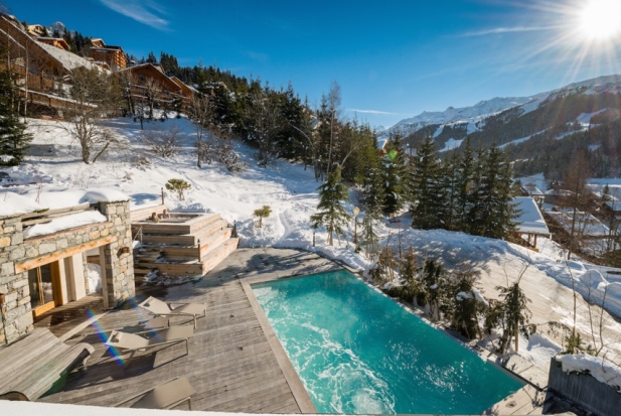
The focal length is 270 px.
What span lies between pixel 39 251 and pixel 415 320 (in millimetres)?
7643

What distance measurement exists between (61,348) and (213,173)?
19.0 metres

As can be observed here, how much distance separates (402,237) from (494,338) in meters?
10.1

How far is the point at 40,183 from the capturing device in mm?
12464

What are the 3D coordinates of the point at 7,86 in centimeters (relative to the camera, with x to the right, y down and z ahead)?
(-1560, -632, 1423)

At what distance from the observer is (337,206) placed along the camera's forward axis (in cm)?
1223

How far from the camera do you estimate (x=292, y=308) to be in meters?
7.65

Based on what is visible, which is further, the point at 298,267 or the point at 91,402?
the point at 298,267

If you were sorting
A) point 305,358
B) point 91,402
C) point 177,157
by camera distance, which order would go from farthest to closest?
point 177,157 > point 305,358 > point 91,402

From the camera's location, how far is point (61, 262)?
21.3 ft

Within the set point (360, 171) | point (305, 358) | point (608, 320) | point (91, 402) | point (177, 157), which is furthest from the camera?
point (360, 171)

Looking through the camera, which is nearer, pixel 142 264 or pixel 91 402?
pixel 91 402

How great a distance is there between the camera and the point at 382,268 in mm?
8972

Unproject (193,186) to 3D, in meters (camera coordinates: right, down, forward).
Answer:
(-7.80, -1.45, 18.19)

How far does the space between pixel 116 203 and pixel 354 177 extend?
2382 cm

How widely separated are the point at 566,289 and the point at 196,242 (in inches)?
541

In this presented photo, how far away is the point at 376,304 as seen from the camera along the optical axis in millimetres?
7588

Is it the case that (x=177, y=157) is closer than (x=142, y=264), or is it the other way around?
(x=142, y=264)

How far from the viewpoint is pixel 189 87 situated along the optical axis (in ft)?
127

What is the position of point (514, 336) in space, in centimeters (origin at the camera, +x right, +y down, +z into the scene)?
(421, 264, 536)

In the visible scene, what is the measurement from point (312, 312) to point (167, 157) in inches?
812

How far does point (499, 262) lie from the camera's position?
12.4 meters

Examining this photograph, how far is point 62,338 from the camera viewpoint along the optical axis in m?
5.33
